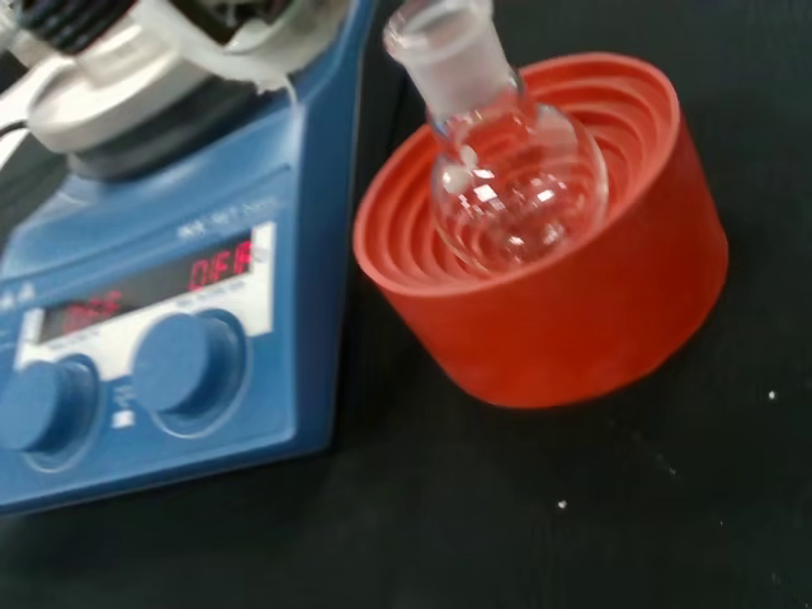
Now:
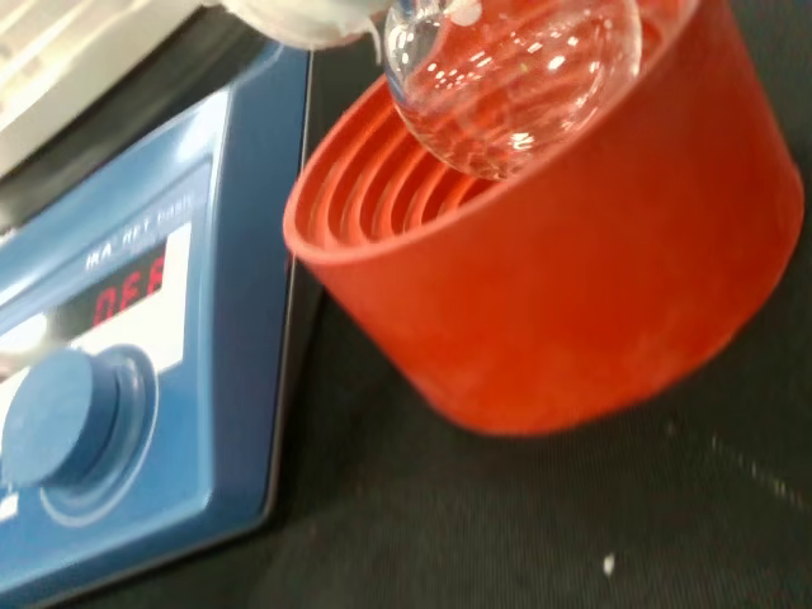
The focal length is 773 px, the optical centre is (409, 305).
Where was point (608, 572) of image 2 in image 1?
[562, 508]
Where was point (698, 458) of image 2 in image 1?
[626, 445]
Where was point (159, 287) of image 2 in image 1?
[247, 269]
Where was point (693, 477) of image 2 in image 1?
[621, 457]
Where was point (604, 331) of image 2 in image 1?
[576, 356]
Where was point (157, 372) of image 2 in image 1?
[250, 336]
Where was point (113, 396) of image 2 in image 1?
[219, 353]
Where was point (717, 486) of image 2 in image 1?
[635, 465]
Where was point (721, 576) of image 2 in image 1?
[628, 521]
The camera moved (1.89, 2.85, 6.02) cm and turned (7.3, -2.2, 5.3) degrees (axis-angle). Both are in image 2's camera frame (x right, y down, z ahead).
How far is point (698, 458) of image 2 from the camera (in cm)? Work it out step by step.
Same point in image 1: (626, 445)
Lens distortion: small
Corrected for the turn = (626, 445) rotated by (-7.3, 2.2, -5.3) degrees = (683, 529)
Parallax in y = 529 − 458 = 71 px
Pixels from centre = 529 − 305 = 224 px
Depth = (focal length × move down − pixels from centre × move ahead) ÷ parallax = (773 × 2.85 − 224 × 6.02) ÷ 71 = (2203.05 − 1348.48) ÷ 71 = 854.57 ÷ 71 = 12.0 cm
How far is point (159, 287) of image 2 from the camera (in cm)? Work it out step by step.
Same point in image 1: (247, 269)
Lens distortion: small
Corrected for the turn = (247, 269) rotated by (-7.3, 2.2, -5.3) degrees = (279, 381)
Parallax in x = 279 − 159 = 120 px
Pixels from centre = 279 − 409 = -130 px
Depth = (focal length × move right − pixels from centre × move ahead) ÷ parallax = (773 × 1.89 − (-130) × 6.02) ÷ 120 = (1460.97 − (-782.6)) ÷ 120 = 2243.57 ÷ 120 = 18.7 cm
